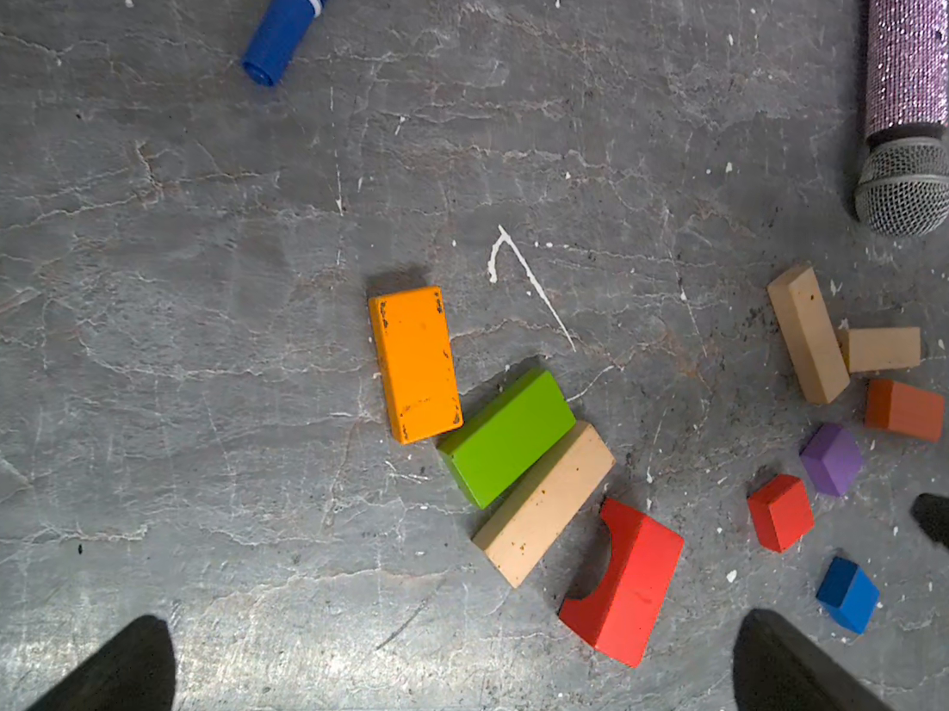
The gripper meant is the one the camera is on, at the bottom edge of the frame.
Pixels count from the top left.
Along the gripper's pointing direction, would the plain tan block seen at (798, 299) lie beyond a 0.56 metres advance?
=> No
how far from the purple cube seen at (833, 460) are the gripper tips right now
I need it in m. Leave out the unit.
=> 0.342
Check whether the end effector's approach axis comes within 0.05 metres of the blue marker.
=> No
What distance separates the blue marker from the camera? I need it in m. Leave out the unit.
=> 0.220
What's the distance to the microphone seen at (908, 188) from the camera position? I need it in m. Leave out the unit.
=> 0.340
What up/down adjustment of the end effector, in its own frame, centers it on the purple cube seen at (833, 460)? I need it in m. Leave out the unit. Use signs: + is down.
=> +0.139
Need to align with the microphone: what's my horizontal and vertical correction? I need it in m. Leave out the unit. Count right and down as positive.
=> [+0.270, +0.000]
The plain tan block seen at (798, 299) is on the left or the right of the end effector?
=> right
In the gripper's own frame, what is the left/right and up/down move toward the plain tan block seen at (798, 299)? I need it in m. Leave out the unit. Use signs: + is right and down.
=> [+0.203, +0.052]
